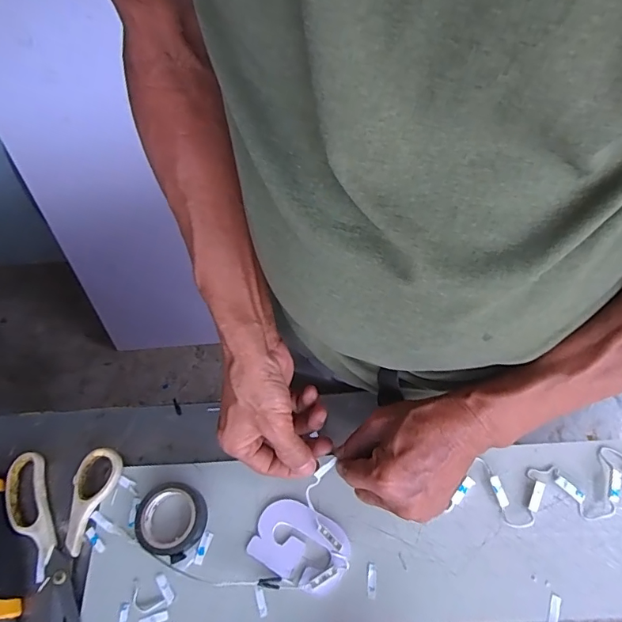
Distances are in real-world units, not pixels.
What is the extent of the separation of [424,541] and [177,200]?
352mm

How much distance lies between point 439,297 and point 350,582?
10.70 inches

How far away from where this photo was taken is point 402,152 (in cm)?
22.9

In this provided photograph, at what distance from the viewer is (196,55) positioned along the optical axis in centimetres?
35.0

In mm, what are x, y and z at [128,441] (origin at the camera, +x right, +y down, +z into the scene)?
(-180, 129, 466)

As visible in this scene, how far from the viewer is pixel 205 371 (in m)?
1.31

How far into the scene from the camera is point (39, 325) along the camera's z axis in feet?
4.67

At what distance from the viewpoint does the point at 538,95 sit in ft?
0.60

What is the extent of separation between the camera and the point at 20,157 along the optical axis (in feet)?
3.15

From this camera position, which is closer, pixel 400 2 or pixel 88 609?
pixel 400 2

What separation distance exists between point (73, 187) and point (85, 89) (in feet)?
0.68

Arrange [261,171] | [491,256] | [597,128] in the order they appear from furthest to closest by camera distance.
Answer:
1. [261,171]
2. [491,256]
3. [597,128]

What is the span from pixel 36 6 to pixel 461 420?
3.215 feet

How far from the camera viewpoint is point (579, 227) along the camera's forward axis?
0.23m

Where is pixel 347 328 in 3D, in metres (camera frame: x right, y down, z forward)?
(0.025, 0.012, 0.306)

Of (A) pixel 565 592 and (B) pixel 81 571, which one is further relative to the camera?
(B) pixel 81 571

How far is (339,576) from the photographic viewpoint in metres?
0.38

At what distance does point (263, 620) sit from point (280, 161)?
359 millimetres

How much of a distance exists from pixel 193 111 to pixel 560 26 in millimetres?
268

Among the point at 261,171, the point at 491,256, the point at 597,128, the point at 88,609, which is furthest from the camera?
the point at 88,609

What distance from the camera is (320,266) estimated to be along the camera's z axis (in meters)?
0.28

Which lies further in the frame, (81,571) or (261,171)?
(81,571)

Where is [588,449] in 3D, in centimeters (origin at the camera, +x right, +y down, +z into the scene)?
(25.8, 12.8, 40.9)
